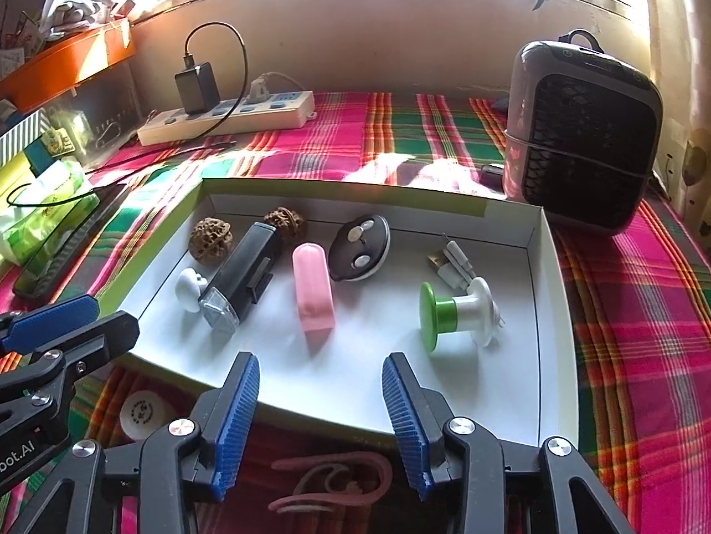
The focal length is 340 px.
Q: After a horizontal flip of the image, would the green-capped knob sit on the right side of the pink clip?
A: no
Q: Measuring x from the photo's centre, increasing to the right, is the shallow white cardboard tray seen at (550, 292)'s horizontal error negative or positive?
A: positive
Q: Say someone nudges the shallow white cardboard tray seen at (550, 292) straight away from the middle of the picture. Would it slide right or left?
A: right
